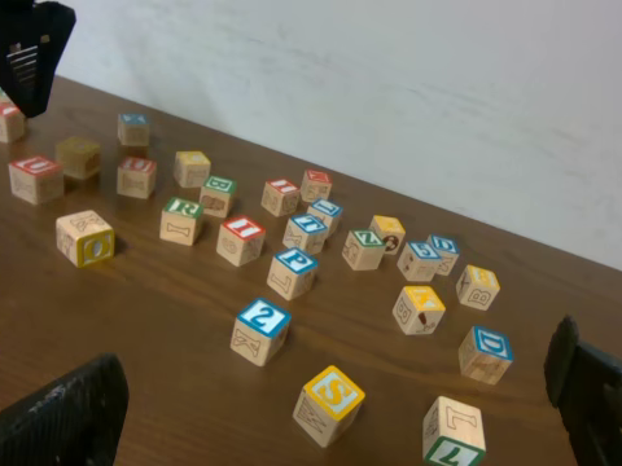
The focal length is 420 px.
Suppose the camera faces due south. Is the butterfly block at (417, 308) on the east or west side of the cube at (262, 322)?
West.

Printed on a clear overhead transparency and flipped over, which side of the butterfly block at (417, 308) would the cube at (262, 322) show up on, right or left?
Right.

